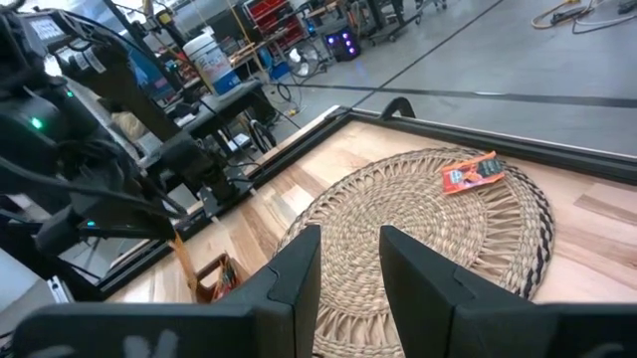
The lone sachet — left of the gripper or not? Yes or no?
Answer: No
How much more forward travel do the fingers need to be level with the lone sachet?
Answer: About 32.8 centimeters, forward only.
